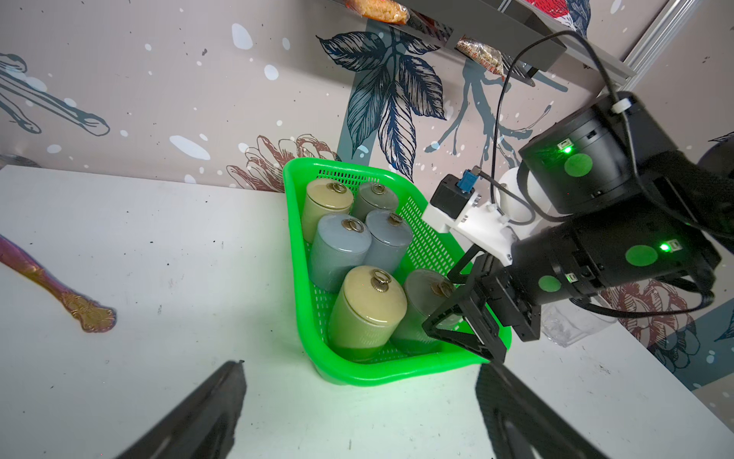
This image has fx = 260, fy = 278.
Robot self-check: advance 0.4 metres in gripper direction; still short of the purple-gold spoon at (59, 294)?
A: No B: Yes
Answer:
A
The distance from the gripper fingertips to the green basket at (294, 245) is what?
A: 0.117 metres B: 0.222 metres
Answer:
B
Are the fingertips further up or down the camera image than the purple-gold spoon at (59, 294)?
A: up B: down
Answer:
B
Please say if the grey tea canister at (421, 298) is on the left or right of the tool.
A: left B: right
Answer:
B
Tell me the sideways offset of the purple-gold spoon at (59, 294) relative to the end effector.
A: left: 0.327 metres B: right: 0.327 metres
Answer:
A
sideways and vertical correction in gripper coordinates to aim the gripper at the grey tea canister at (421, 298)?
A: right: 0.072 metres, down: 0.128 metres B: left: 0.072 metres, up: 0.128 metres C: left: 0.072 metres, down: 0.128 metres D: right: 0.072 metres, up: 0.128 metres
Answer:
A
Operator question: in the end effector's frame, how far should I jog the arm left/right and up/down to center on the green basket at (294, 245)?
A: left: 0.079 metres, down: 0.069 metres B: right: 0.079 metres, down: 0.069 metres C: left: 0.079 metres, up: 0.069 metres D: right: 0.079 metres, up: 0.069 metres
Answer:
A
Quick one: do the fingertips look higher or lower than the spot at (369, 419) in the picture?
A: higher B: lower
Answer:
A
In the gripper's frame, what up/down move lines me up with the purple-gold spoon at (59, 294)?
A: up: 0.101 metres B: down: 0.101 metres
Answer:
B
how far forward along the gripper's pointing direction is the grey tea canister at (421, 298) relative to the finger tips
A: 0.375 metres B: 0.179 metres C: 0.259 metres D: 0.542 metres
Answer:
B
